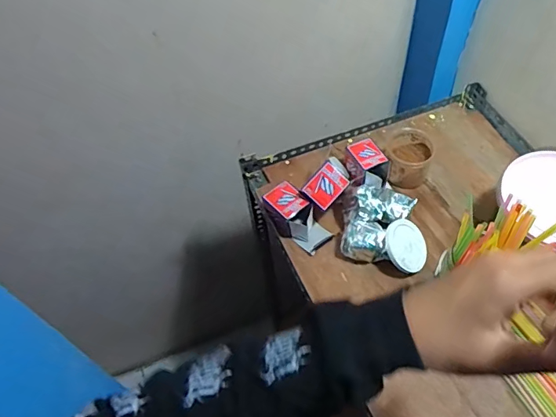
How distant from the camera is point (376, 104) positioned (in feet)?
3.50

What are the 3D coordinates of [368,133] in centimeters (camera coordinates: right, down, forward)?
(18.2, -14.7, 88.7)

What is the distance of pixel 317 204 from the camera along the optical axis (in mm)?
732

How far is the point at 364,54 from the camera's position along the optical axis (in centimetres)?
94.6

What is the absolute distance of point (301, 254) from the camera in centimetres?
74.8

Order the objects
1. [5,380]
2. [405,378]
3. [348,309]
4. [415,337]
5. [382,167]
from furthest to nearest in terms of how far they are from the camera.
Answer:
1. [382,167]
2. [405,378]
3. [5,380]
4. [348,309]
5. [415,337]

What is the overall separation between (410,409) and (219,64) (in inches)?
26.79

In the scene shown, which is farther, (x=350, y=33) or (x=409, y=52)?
(x=409, y=52)

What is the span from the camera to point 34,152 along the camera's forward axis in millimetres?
919

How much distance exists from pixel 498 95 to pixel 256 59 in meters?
0.48

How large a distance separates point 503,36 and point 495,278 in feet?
2.31

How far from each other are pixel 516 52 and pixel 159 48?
0.64 meters

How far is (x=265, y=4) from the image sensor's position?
0.83 metres

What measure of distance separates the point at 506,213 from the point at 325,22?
1.821ft

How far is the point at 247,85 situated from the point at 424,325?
73.2 centimetres

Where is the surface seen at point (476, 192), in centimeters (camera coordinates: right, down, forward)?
(36.7, -3.0, 79.6)

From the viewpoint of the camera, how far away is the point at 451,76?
949 mm

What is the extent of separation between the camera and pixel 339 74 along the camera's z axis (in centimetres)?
95.6

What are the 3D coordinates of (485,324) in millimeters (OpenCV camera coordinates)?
(141, 78, 288)

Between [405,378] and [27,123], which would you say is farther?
[27,123]

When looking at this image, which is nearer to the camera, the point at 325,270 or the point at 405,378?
the point at 405,378

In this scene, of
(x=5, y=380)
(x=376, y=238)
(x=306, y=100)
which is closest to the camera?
(x=5, y=380)

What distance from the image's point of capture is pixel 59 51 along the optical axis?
809mm
